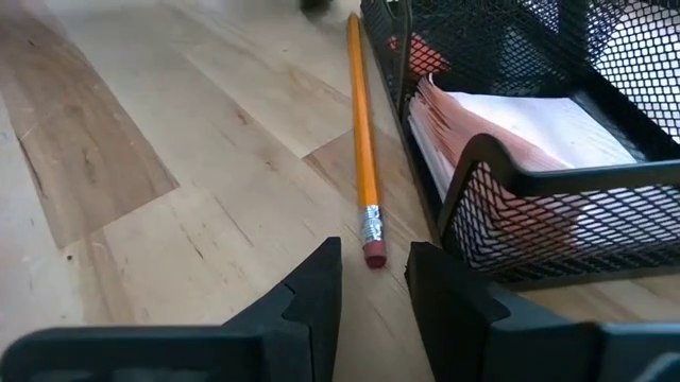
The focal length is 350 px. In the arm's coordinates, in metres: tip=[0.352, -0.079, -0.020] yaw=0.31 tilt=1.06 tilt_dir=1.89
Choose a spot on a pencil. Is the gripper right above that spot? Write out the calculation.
Pencil: pixel (367, 181)
Where the gripper would land: (379, 249)
Gap right in the image ≈ -0.004 m
Gap up in the image ≈ 0.018 m
Image right, in the arm's axes = (cos(yaw), sin(yaw)) = (cos(0.31), sin(0.31)) = (0.952, 0.305)
Image up, in the arm's axes = (-sin(yaw), cos(yaw)) = (-0.305, 0.952)
Move = gap right × image right + gap up × image up = -0.004 × (0.952, 0.305) + 0.018 × (-0.305, 0.952) = (-0.009, 0.016) m
New position = tip + move = (0.352, -0.079) + (-0.009, 0.016) = (0.343, -0.063) m
Distance to move = √((-0.009)² + 0.016²) = 0.018 m
Lined up (within 0.02 m)? 0.018 < 0.02, so yes
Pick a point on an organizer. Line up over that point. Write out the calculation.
Organizer: pixel (589, 51)
Where the gripper would land: (379, 249)
Gap right in the image ≈ 0.100 m
Gap up in the image ≈ 0.093 m
Image right, in the arm's axes = (cos(yaw), sin(yaw)) = (cos(0.31), sin(0.31)) = (0.952, 0.305)
Image up, in the arm's axes = (-sin(yaw), cos(yaw)) = (-0.305, 0.952)
Move = gap right × image right + gap up × image up = 0.100 × (0.952, 0.305) + 0.093 × (-0.305, 0.952) = (0.067, 0.119) m
New position = tip + move = (0.352, -0.079) + (0.067, 0.119) = (0.419, 0.040) m
Distance to move = √(0.067² + 0.119²) = 0.137 m
Already lined up (within 0.02 m)? 0.137 ≥ 0.02, so no
